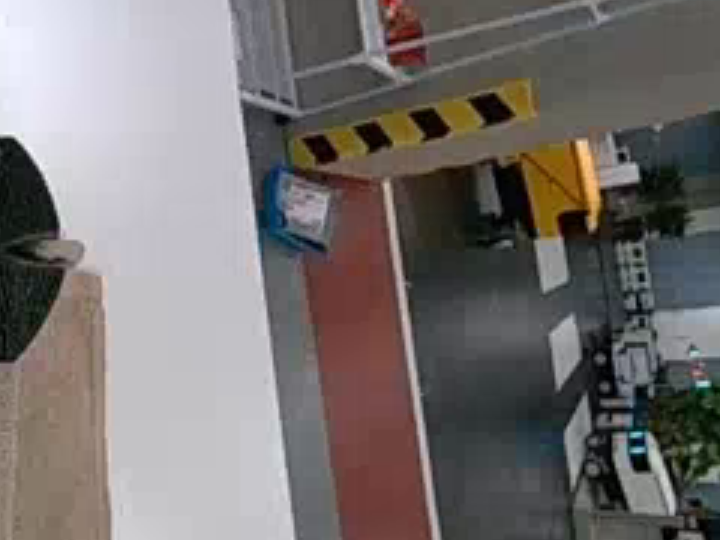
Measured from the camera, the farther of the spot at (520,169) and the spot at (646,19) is the spot at (520,169).
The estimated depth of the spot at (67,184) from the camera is 0.32 meters.
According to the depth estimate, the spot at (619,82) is 1.82 meters from the camera.
